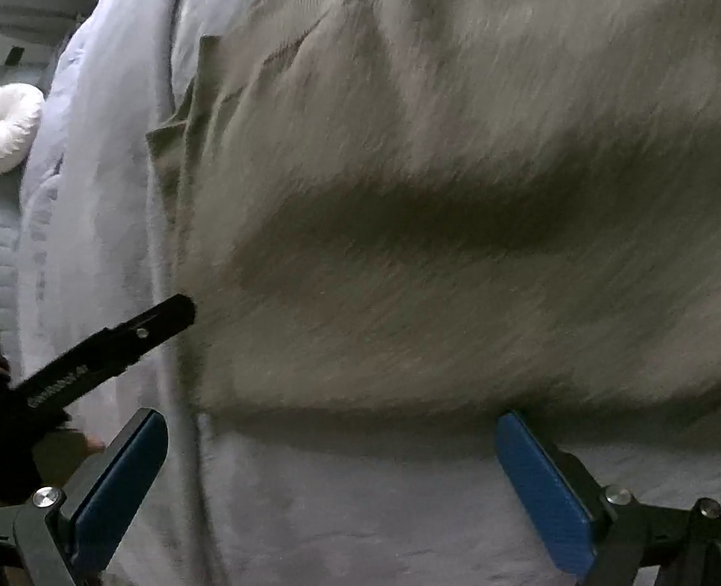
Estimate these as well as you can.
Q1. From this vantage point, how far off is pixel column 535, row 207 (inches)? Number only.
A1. 4.4

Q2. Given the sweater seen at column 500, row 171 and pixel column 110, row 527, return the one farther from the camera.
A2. sweater seen at column 500, row 171

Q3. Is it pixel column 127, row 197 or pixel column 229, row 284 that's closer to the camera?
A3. pixel column 229, row 284

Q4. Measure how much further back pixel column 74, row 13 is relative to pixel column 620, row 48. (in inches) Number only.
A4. 41.0

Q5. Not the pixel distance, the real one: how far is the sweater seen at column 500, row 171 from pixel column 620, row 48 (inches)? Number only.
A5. 2.6

